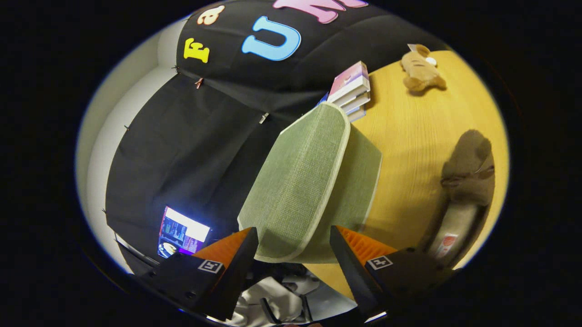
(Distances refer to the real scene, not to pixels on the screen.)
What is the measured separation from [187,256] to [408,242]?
0.253m

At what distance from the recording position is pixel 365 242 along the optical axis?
0.323 ft

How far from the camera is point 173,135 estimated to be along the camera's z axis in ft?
2.532

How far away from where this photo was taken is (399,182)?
218mm

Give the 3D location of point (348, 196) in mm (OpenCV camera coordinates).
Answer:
(80, 46, 210)

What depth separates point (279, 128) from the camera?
1121 mm

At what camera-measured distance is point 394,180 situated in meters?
0.229

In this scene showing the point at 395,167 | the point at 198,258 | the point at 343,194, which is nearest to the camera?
the point at 198,258

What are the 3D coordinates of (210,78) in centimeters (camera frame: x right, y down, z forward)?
(-67.2, -82.9, 82.0)

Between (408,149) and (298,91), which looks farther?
(298,91)

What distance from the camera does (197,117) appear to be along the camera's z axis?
85.3 cm

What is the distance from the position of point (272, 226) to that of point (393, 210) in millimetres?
197

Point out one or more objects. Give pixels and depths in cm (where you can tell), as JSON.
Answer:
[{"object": "plush toy", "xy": [420, 68]}, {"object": "green fabric storage box", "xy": [314, 181], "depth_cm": 15.7}, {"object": "brown shoe", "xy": [468, 181]}, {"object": "wooden table", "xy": [409, 136], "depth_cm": 23.2}]

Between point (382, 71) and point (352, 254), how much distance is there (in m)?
0.700

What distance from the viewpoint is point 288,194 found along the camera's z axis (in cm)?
14.8

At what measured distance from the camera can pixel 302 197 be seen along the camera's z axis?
151 millimetres

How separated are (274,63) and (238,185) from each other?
0.916 m

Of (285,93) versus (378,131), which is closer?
(378,131)
